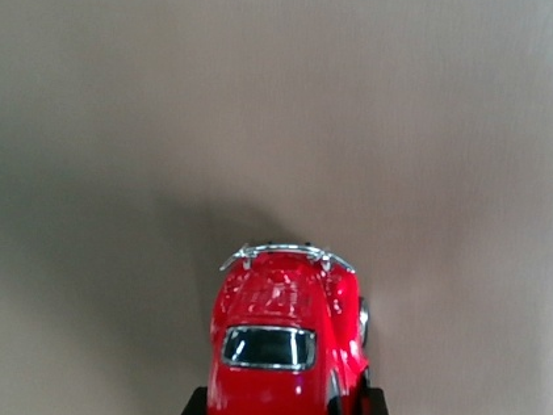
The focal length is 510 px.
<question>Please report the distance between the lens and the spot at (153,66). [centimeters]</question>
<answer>~16.1 centimeters</answer>
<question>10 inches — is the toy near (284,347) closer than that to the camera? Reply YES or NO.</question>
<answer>YES</answer>
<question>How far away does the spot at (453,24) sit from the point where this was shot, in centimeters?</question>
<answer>~12.9 centimeters</answer>
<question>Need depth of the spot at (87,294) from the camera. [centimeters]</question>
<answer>~18.6 centimeters</answer>
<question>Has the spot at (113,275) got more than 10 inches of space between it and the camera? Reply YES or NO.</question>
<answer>NO</answer>
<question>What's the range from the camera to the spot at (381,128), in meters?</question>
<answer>~0.141 meters</answer>
